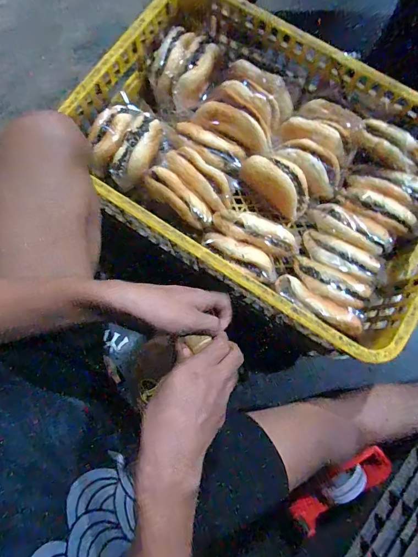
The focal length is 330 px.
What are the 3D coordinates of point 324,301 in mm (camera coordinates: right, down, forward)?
(189, 37, 542)

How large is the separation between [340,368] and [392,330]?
1.226 feet

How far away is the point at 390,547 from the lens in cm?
59.4

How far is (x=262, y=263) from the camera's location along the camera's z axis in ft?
1.822

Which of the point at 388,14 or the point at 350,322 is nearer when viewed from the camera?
the point at 350,322

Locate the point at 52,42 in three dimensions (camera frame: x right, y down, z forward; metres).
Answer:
(-0.476, -0.721, 1.008)

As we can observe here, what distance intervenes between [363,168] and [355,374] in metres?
0.489

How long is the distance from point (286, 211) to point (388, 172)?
185 mm

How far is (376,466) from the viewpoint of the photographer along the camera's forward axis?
2.052 ft

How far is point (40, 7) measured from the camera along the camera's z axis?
950 millimetres

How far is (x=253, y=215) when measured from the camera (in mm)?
550

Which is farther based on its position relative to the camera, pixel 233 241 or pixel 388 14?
pixel 388 14

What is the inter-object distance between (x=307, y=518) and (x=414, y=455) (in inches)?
10.99

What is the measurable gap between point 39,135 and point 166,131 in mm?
308

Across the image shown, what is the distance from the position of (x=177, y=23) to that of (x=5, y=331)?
63.6 cm

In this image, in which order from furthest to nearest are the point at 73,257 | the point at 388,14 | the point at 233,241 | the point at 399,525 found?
the point at 388,14 → the point at 399,525 → the point at 233,241 → the point at 73,257

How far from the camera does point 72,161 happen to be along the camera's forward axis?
1.362 ft

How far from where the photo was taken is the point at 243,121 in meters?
0.615

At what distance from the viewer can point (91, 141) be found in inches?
23.27

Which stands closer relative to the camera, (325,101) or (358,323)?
(358,323)

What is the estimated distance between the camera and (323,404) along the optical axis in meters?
0.571

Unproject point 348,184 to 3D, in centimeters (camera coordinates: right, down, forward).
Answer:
(25.9, -17.5, 61.6)

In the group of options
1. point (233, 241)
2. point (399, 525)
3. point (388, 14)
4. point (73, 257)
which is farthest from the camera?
point (388, 14)
